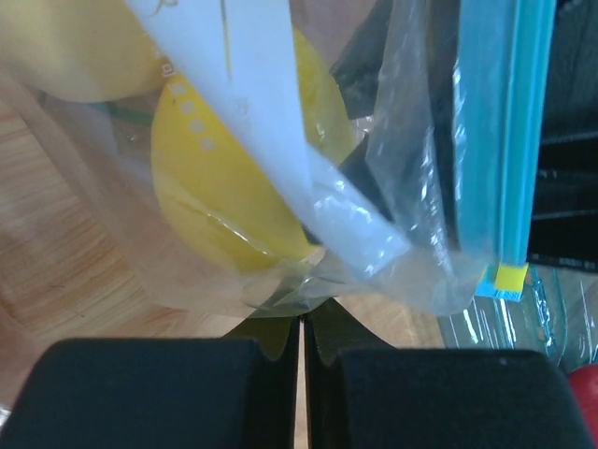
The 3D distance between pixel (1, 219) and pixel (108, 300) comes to 4.8 cm.
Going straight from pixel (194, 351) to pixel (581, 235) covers 8.2 cm.
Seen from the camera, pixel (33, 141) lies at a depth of 13.3 cm.
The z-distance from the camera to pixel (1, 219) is 13.0 cm.
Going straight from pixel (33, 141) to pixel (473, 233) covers 15.1 cm.
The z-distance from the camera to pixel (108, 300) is 15.0 cm.
